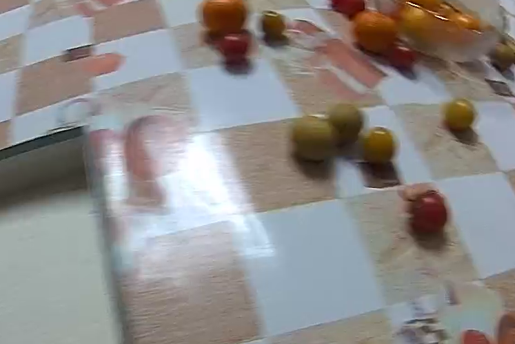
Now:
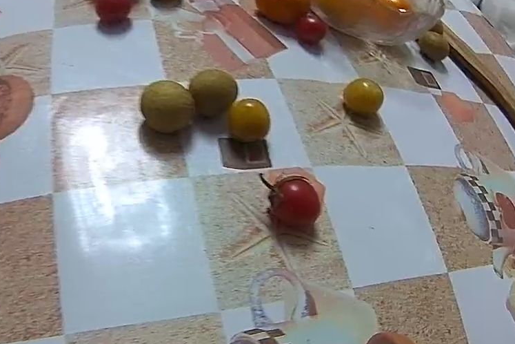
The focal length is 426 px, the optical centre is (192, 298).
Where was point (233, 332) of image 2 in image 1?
[398, 323]
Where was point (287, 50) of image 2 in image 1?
[388, 77]
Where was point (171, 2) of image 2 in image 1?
[279, 40]
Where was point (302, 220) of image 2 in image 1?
[436, 226]
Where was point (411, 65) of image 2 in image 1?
[487, 78]
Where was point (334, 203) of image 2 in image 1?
[455, 210]
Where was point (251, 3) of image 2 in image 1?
[347, 36]
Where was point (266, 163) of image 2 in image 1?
[396, 181]
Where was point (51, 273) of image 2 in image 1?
[243, 287]
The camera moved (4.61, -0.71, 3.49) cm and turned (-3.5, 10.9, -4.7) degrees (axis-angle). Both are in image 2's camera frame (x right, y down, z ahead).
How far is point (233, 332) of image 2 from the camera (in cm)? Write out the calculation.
Match in image 1: (398, 323)
Lens distortion: too large to triangulate
Depth ≈ 17.4 cm
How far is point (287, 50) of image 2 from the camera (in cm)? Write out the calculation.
Match in image 1: (388, 77)
Lens distortion: too large to triangulate
Depth ≈ 23.6 cm
